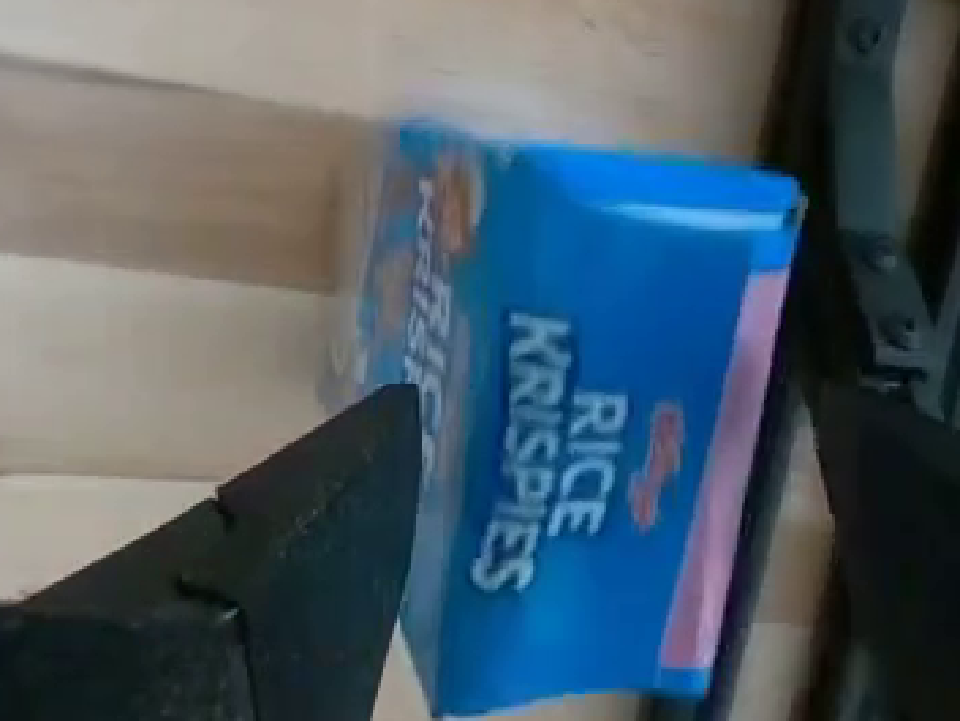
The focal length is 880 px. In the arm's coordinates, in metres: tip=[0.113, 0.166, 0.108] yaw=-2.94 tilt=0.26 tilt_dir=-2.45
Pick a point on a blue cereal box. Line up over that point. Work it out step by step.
Blue cereal box: pixel (572, 414)
Where the gripper would land: (608, 386)
Error right in the image: about -0.005 m
Error up in the image: about -0.004 m
Image right, in the arm's axes = (cos(yaw), sin(yaw)) = (cos(-2.94), sin(-2.94)) = (-0.980, -0.200)
Image up, in the arm's axes = (-sin(yaw), cos(yaw)) = (0.200, -0.980)
Move = error right * image right + error up * image up = -0.005 * (-0.980, -0.200) + (-0.004) * (0.200, -0.980) = (0.004, 0.005) m
Target = tip + move = (0.113, 0.166) + (0.004, 0.005) = (0.117, 0.171) m
Distance to move = sqrt(0.004^2 + 0.005^2) = 0.006 m
Already lined up (within 0.02 m)? 0.006 < 0.02, so yes
